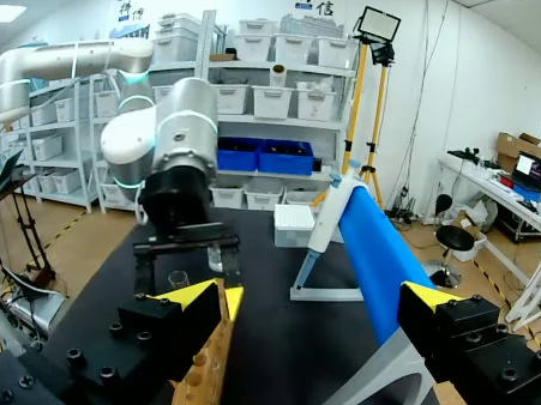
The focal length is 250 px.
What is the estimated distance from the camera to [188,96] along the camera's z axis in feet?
1.20

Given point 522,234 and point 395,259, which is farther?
point 522,234

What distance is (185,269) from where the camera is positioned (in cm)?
56.2

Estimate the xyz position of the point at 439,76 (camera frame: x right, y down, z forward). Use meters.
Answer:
(1.728, -1.351, 1.980)

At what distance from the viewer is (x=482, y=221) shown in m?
1.99

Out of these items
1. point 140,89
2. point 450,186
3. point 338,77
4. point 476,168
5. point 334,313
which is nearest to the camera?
point 334,313

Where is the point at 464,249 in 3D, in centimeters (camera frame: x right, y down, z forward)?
(131.3, 34.3, 134.1)

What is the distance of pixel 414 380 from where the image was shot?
6.84 inches

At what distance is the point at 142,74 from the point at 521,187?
2220 millimetres

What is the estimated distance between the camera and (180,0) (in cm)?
185.0

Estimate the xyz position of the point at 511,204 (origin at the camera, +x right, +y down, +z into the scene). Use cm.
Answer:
(162.0, 2.6, 113.8)

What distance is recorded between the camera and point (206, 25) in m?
1.54

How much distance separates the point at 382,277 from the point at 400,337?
0.227 ft

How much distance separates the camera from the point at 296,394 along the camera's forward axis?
29.4 centimetres

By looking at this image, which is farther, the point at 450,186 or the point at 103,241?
the point at 450,186

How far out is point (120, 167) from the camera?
36.3 centimetres

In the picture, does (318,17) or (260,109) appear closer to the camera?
(260,109)

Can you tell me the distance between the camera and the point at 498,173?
4.614 ft

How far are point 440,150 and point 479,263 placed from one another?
1.32 metres

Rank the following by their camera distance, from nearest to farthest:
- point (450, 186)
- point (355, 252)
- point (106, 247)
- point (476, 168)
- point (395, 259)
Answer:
point (395, 259), point (355, 252), point (476, 168), point (106, 247), point (450, 186)

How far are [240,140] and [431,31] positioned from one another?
2.31 metres

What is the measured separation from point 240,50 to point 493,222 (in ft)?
11.29

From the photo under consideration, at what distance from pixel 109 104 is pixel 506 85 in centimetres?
440.4
